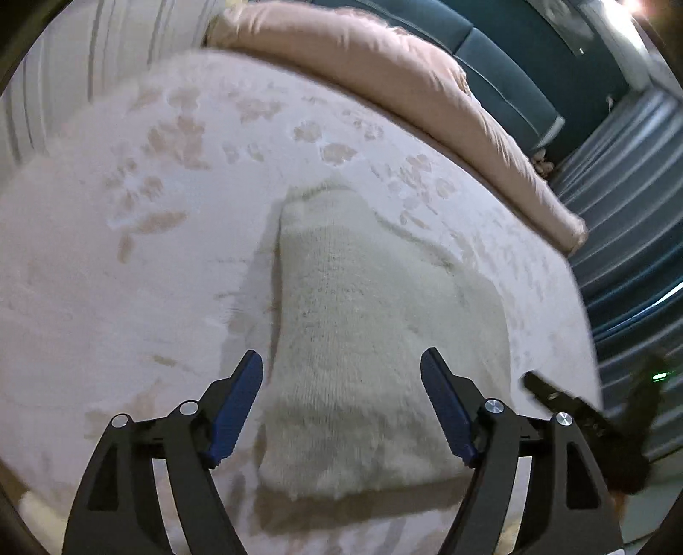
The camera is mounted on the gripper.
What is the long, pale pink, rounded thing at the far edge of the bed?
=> A bolster or rolled bedding
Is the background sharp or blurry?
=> Somewhat blurry
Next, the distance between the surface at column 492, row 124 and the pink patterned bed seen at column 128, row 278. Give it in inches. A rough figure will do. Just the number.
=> 37
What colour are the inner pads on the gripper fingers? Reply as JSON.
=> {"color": "blue"}
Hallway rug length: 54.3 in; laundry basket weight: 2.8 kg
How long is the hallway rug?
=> The hallway rug is 54.3 in long.
